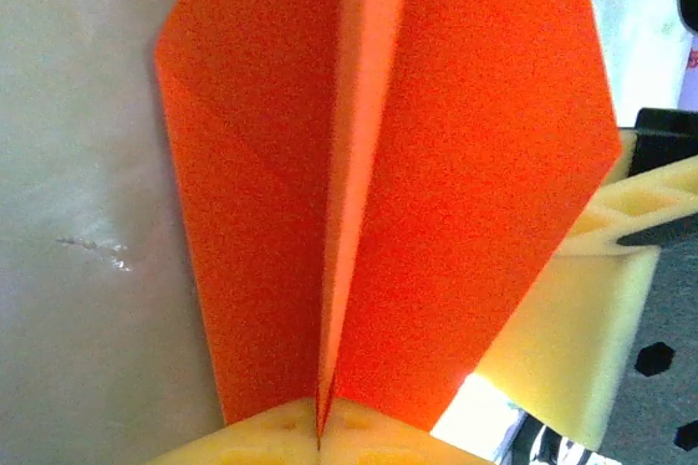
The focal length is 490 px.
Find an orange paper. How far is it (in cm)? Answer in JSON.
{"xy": [472, 95], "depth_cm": 6.2}
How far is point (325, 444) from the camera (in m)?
0.072
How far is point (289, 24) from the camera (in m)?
0.063
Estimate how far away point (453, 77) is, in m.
0.062
